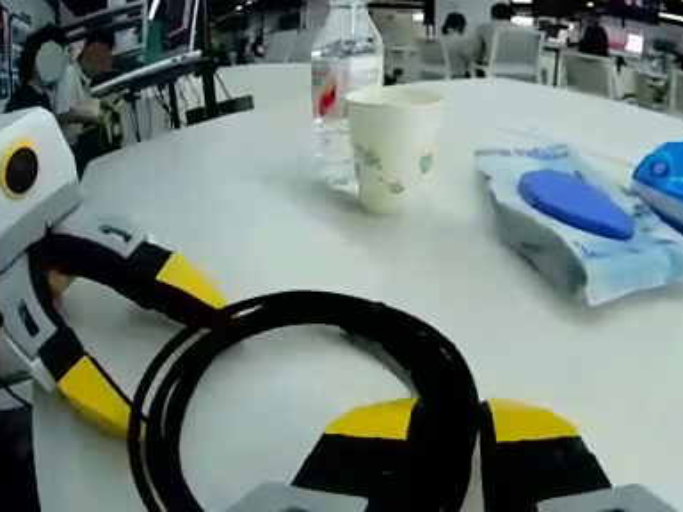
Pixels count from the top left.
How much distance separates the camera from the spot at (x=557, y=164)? Somewhere near 11 inches.
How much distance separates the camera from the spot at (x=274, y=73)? Somewhere near 82 inches.
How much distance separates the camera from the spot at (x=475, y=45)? Somewhere near 107 inches.
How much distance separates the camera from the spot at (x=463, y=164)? Somewhere near 14 inches.
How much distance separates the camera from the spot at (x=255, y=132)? Somewhere near 23 inches.
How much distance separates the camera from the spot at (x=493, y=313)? Somewhere near 7 inches.
